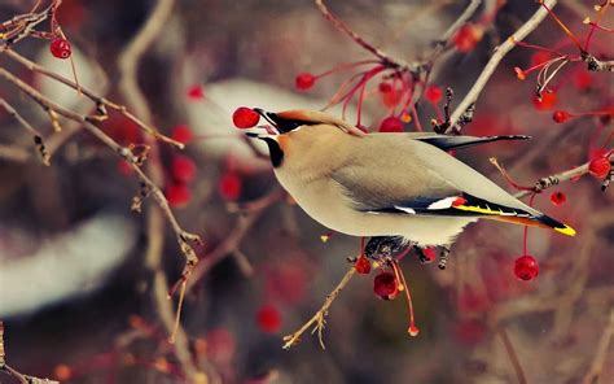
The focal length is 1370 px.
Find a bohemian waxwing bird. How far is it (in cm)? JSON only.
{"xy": [389, 179], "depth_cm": 71.1}
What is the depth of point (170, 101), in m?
0.870
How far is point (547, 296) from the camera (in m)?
0.879
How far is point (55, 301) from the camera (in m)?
0.889
